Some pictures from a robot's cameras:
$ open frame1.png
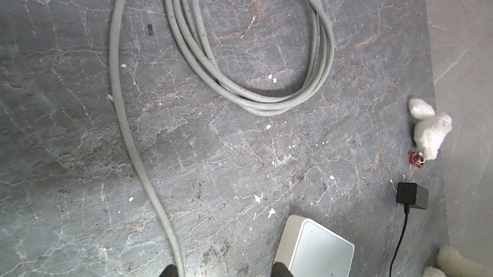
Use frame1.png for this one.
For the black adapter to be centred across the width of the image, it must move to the left.
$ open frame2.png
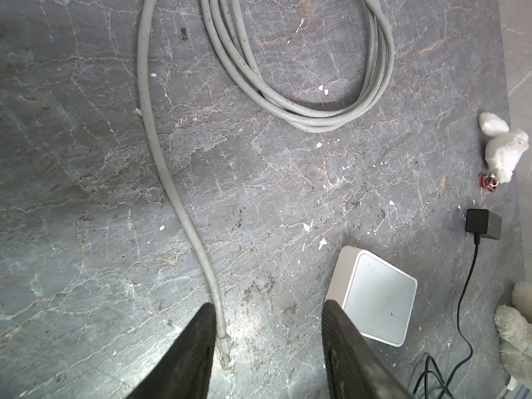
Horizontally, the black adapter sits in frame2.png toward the right.
